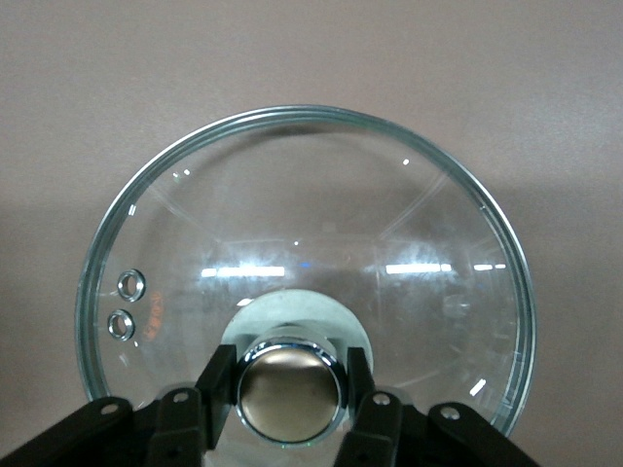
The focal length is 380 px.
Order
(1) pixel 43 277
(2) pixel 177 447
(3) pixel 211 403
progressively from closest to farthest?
(2) pixel 177 447 → (3) pixel 211 403 → (1) pixel 43 277

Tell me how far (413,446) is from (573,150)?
0.200 meters

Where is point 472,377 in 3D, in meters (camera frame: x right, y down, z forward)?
(0.090, 0.079, 0.214)

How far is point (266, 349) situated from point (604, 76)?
23.7 cm

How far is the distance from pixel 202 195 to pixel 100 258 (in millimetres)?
60

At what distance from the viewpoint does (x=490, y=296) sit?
207 mm

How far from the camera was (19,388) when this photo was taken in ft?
0.826

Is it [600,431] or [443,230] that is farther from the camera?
[600,431]

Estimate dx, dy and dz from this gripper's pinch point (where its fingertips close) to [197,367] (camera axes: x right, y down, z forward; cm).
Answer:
(-6.0, 1.5, 5.9)

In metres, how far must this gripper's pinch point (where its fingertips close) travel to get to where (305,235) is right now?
0.079

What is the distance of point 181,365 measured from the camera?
0.223 meters

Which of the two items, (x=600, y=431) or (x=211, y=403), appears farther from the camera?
(x=600, y=431)

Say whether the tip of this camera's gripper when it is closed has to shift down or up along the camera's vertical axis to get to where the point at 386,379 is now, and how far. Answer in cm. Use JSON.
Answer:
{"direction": "down", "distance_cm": 2.1}

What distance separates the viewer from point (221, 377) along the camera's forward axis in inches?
5.30

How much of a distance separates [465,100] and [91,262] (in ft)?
0.716

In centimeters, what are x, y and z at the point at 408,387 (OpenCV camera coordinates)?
(5.5, 8.8, 22.0)

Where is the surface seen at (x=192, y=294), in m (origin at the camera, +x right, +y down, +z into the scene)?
(-0.071, 0.033, 0.218)

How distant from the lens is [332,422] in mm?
136

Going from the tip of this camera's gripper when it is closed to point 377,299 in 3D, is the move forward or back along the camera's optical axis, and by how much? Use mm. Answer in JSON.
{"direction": "forward", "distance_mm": 49}

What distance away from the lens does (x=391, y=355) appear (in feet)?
0.714

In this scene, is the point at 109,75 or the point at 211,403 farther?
the point at 109,75

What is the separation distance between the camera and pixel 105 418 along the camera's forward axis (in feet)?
0.337

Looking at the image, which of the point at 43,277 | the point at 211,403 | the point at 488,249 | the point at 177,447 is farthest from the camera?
the point at 43,277

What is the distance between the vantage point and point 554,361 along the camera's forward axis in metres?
0.236

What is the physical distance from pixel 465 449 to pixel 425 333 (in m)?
0.123

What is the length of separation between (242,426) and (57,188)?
185 millimetres

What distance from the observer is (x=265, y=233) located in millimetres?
211
